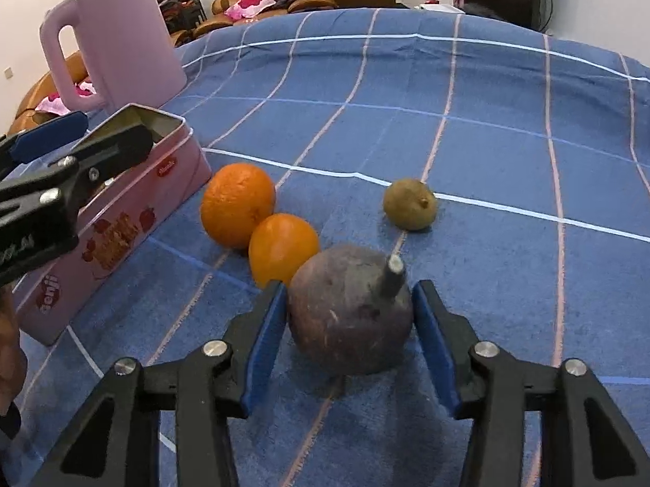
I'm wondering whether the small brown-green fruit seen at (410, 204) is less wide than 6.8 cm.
yep
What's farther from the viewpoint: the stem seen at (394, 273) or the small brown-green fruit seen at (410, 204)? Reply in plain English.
Between the stem seen at (394, 273) and the small brown-green fruit seen at (410, 204), the more distant from the lens is the small brown-green fruit.
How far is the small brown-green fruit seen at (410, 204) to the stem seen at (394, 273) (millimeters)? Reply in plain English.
The distance from the small brown-green fruit seen at (410, 204) to the stem seen at (394, 273) is 73 mm.
